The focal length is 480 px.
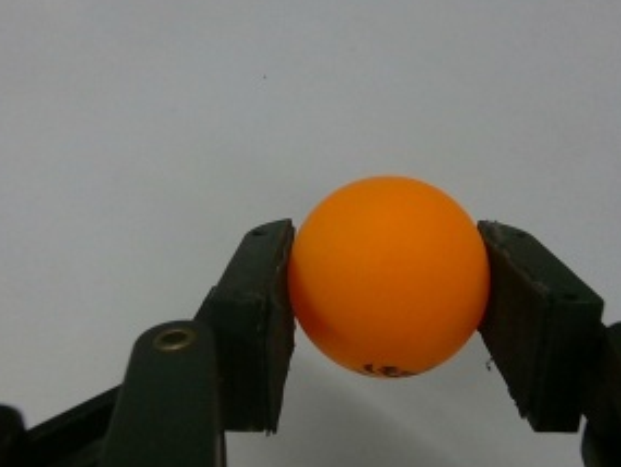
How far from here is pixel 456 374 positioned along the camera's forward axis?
15.5cm

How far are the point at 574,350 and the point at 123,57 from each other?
22.7 cm

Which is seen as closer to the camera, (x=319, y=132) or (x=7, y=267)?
(x=7, y=267)

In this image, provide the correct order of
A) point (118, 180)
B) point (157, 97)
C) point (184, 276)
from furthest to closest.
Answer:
point (157, 97)
point (118, 180)
point (184, 276)

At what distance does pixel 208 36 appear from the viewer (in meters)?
0.23

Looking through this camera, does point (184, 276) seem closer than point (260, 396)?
No

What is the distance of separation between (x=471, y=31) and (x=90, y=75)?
0.613 ft

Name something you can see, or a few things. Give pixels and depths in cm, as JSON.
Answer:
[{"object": "orange ball", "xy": [386, 276], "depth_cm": 7.1}]

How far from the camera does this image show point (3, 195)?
190mm

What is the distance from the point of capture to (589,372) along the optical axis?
0.218 feet

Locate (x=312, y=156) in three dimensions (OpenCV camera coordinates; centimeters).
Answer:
(0.1, -3.2, 19.9)

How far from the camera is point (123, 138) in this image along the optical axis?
0.669 ft

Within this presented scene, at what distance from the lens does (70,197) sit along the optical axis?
189 millimetres

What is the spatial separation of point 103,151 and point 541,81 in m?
0.20

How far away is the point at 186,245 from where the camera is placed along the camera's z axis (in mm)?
179

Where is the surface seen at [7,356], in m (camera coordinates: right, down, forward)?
(-0.097, 0.040, 0.160)

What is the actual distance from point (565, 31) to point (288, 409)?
23.3 centimetres

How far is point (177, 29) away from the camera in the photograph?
0.24 metres
